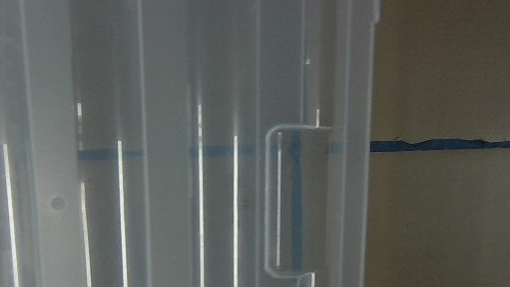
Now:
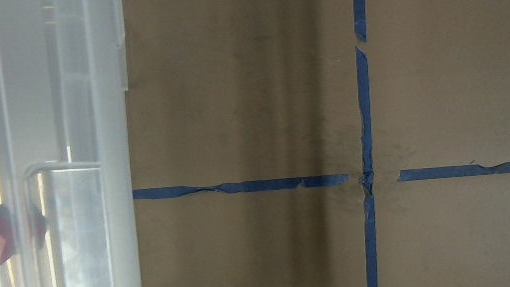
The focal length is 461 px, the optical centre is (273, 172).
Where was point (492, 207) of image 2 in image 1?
[414, 182]
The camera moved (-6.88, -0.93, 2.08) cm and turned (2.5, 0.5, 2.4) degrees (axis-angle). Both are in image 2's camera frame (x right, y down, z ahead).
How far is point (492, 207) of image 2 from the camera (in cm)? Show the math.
In image 1: (414, 182)
Lens distortion: small
With the camera's turn undone = (414, 182) rotated by (-2.5, -0.5, -2.4) degrees = (411, 196)
Parallax in x = 411 - 492 = -81 px
Pixels from centre = 411 - 273 = 138 px
Depth = (focal length * move right - pixels from centre * move ahead) / parallax = (461 * (-6.88) - 138 * 2.08) / (-81) = (-3171.68 - 287.04) / (-81) = -3458.72 / (-81) = 42.7 cm
